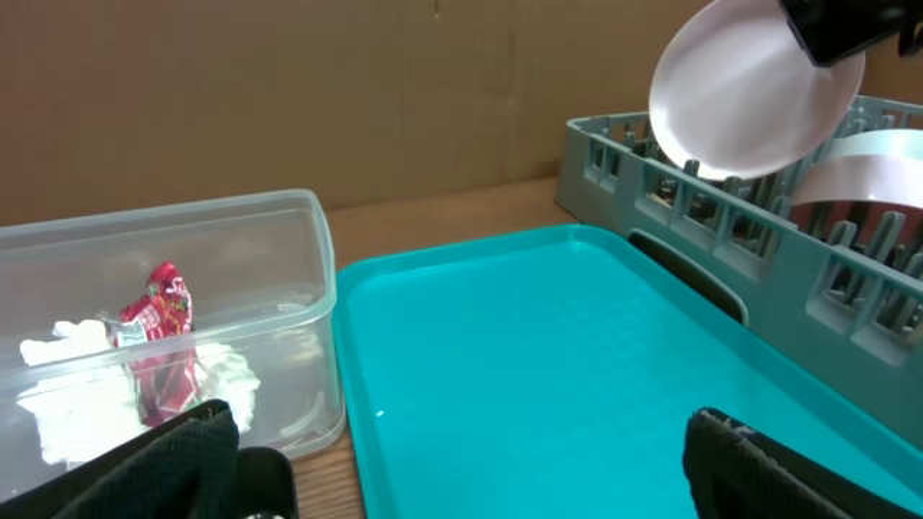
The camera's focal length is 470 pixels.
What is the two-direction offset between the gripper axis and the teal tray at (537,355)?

right by 5.7 cm; down by 15.2 cm

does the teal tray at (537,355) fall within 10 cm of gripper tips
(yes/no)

no

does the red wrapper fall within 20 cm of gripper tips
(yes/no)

no

